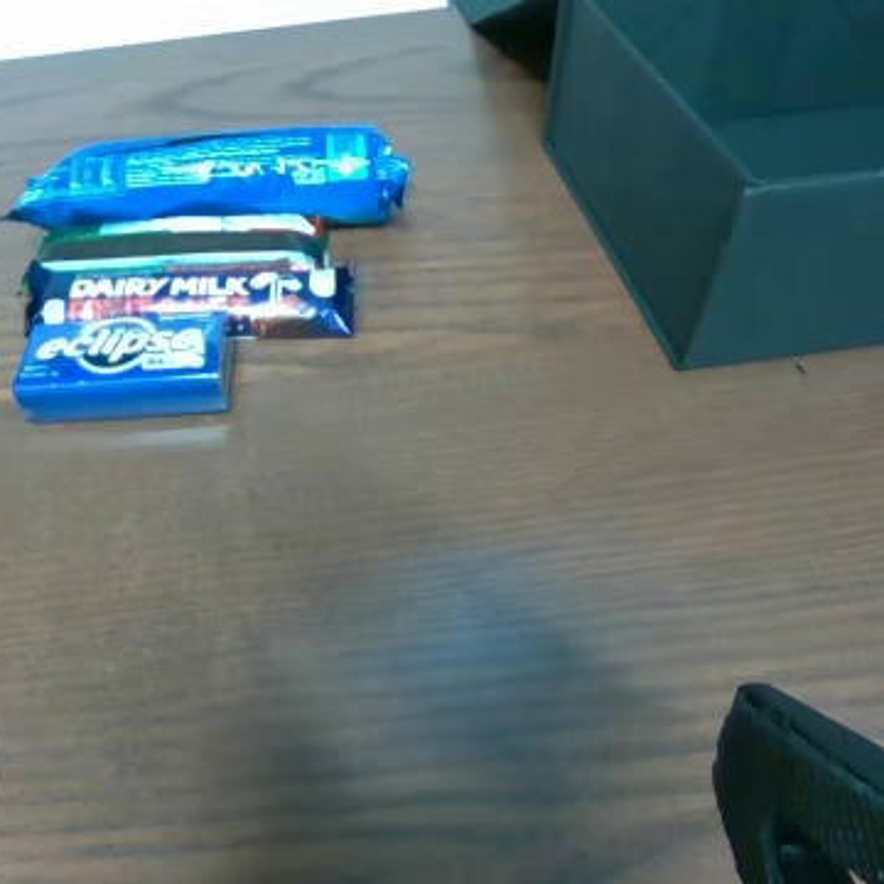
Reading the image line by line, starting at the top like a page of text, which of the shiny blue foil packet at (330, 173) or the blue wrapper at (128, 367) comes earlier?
the shiny blue foil packet
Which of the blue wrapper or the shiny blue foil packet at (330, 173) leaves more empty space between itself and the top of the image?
the blue wrapper
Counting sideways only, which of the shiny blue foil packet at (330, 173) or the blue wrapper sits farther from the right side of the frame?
the blue wrapper
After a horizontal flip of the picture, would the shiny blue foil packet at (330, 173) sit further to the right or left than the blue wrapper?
left
